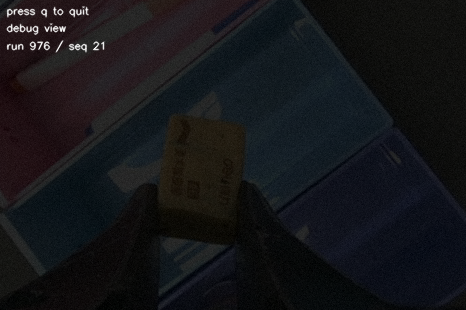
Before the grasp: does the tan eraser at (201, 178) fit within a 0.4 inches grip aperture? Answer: nope
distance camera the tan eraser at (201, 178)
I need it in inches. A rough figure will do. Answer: about 6 inches
